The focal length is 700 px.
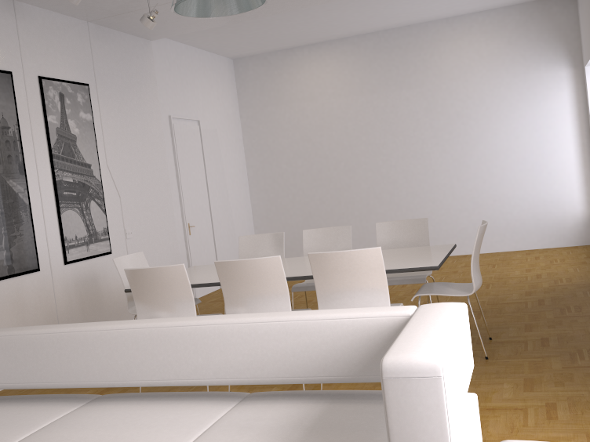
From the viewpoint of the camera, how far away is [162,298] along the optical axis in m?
4.84

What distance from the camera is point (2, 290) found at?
5715mm

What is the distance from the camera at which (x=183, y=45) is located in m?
9.69

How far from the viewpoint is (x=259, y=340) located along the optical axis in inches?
109

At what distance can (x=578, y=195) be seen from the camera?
9876mm

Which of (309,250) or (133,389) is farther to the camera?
(309,250)

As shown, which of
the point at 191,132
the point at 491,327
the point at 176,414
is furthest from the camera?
the point at 191,132

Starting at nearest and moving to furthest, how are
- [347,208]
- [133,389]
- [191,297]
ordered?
[191,297]
[133,389]
[347,208]

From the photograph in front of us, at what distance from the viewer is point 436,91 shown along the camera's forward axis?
10.3 meters

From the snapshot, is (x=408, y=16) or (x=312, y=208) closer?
(x=408, y=16)

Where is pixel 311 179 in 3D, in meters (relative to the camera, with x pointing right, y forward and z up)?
(0.27, 11.08, 0.66)

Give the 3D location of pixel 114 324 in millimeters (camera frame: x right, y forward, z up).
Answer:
(-801, 3063, -457)

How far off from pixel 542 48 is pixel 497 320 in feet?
17.5

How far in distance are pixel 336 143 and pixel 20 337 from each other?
26.8 ft

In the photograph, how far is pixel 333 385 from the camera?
4.67 metres

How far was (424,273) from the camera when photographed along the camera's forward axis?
20.1ft

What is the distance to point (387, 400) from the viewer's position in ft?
6.50

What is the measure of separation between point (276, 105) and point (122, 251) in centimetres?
459

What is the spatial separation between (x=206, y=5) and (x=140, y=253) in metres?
3.23

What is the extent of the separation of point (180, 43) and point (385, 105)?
321 cm

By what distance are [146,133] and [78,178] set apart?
60.8 inches

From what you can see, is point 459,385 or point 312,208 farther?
point 312,208

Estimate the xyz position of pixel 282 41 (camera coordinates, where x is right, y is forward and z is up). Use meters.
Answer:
(-0.20, 10.42, 2.69)
